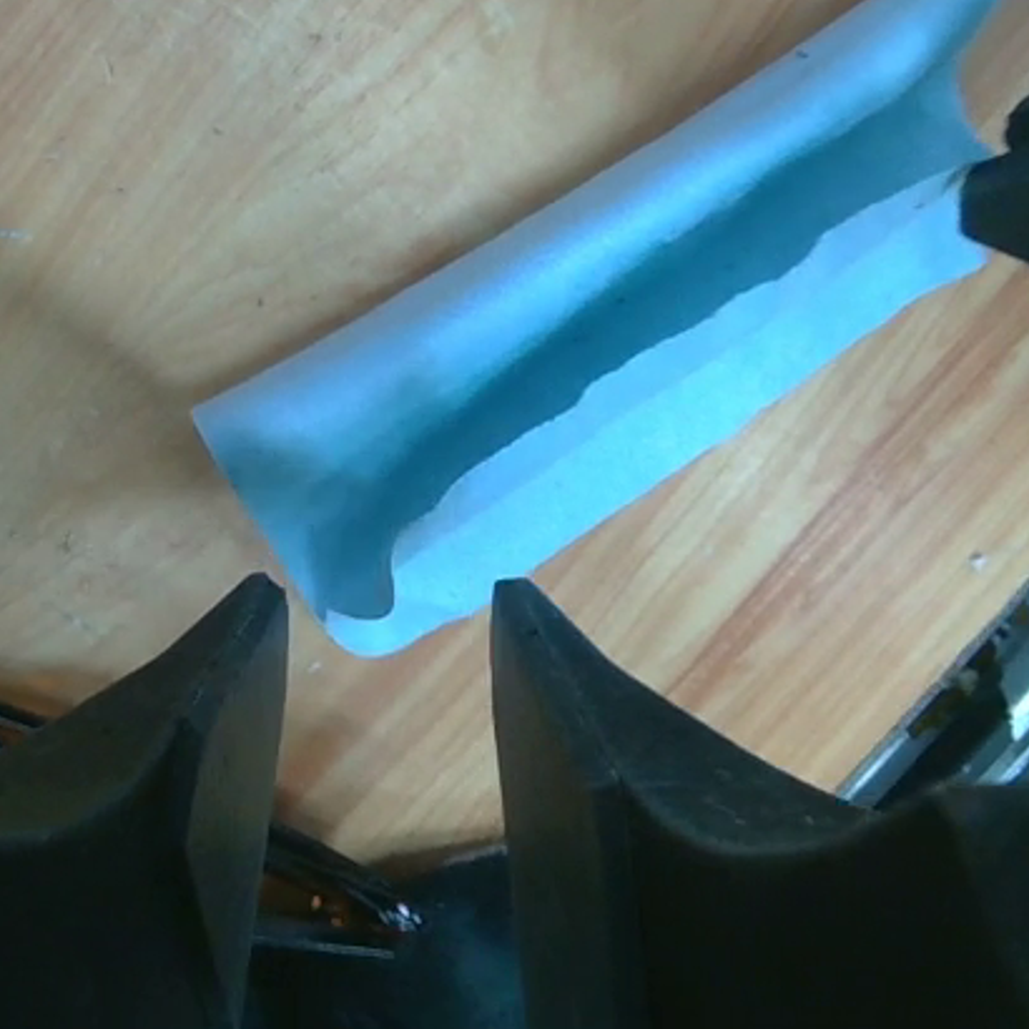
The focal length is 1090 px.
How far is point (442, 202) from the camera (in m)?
0.161
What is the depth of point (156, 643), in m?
0.174
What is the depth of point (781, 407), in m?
0.201
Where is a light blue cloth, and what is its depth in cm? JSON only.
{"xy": [450, 437], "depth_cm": 17.0}
